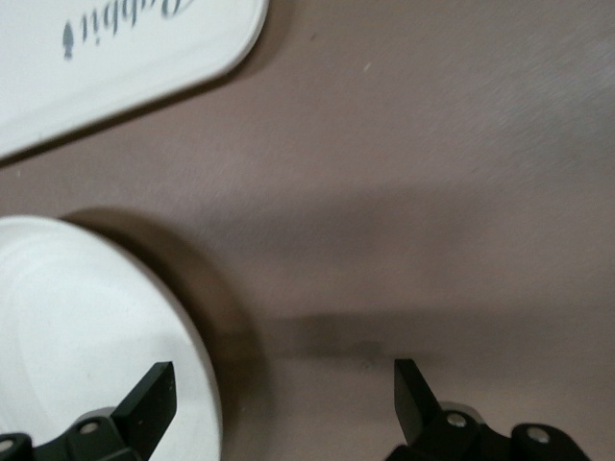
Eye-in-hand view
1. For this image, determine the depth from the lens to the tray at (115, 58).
17.5 cm
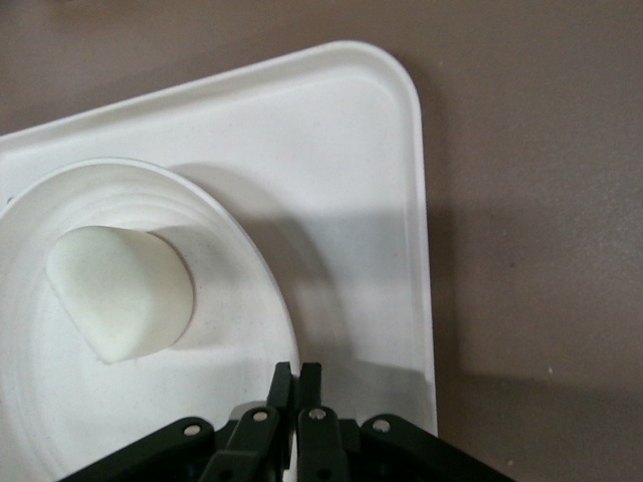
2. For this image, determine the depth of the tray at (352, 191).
16.5 cm
